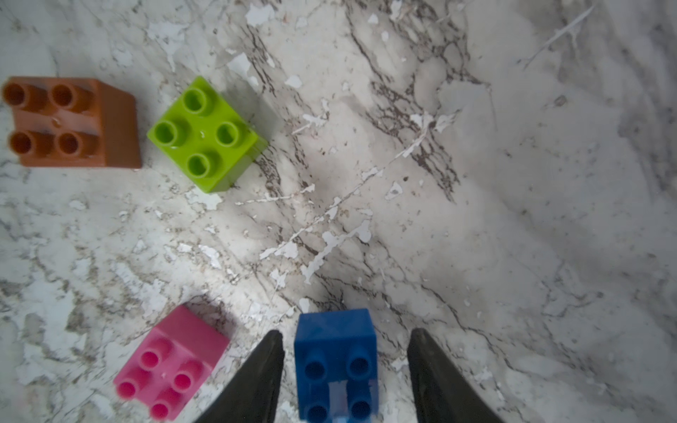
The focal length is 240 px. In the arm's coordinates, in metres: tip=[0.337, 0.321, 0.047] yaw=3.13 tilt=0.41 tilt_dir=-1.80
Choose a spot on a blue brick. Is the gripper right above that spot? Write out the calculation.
Blue brick: pixel (335, 352)
Going straight down, the gripper lands at: (341, 345)
Offset right in the image ≈ -0.004 m
Offset up in the image ≈ 0.001 m
Image right, in the arm's axes = (cos(yaw), sin(yaw)) = (cos(3.13), sin(3.13)) = (-1.000, 0.012)
Image up, in the arm's axes = (-sin(yaw), cos(yaw)) = (-0.012, -1.000)
Move = offset right × image right + offset up × image up = -0.004 × (-1.000, 0.012) + 0.001 × (-0.012, -1.000) = (0.004, -0.001) m
Target = tip + move = (0.337, 0.321) + (0.004, -0.001) = (0.341, 0.320) m
Length of the move = √(0.004² + (-0.001)²) = 0.004 m
Lined up (within 0.02 m)? 0.004 < 0.02, so yes
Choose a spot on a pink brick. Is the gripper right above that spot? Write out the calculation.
Pink brick: pixel (170, 362)
Going straight down, the gripper lands at: (341, 345)
Offset right in the image ≈ -0.076 m
Offset up in the image ≈ -0.014 m
Image right, in the arm's axes = (cos(yaw), sin(yaw)) = (cos(3.13), sin(3.13)) = (-1.000, 0.012)
Image up, in the arm's axes = (-sin(yaw), cos(yaw)) = (-0.012, -1.000)
Move = offset right × image right + offset up × image up = -0.076 × (-1.000, 0.012) + (-0.014) × (-0.012, -1.000) = (0.076, 0.013) m
Target = tip + move = (0.337, 0.321) + (0.076, 0.013) = (0.413, 0.334) m
Length of the move = √(0.076² + 0.013²) = 0.077 m
Lined up (within 0.02 m)? 0.077 ≥ 0.02, so no
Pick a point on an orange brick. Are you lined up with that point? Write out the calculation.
Orange brick: pixel (68, 122)
Going straight down, the gripper lands at: (341, 345)
Offset right in the image ≈ -0.109 m
Offset up in the image ≈ 0.082 m
Image right, in the arm's axes = (cos(yaw), sin(yaw)) = (cos(3.13), sin(3.13)) = (-1.000, 0.012)
Image up, in the arm's axes = (-sin(yaw), cos(yaw)) = (-0.012, -1.000)
Move = offset right × image right + offset up × image up = -0.109 × (-1.000, 0.012) + 0.082 × (-0.012, -1.000) = (0.108, -0.083) m
Target = tip + move = (0.337, 0.321) + (0.108, -0.083) = (0.445, 0.238) m
Length of the move = √(0.108² + (-0.083)²) = 0.136 m
Lined up (within 0.02 m)? 0.136 ≥ 0.02, so no
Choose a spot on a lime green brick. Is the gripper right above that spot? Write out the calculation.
Lime green brick: pixel (203, 134)
Going straight down, the gripper lands at: (341, 345)
Offset right in the image ≈ -0.057 m
Offset up in the image ≈ 0.078 m
Image right, in the arm's axes = (cos(yaw), sin(yaw)) = (cos(3.13), sin(3.13)) = (-1.000, 0.012)
Image up, in the arm's axes = (-sin(yaw), cos(yaw)) = (-0.012, -1.000)
Move = offset right × image right + offset up × image up = -0.057 × (-1.000, 0.012) + 0.078 × (-0.012, -1.000) = (0.056, -0.079) m
Target = tip + move = (0.337, 0.321) + (0.056, -0.079) = (0.393, 0.242) m
Length of the move = √(0.056² + (-0.079)²) = 0.097 m
Lined up (within 0.02 m)? 0.097 ≥ 0.02, so no
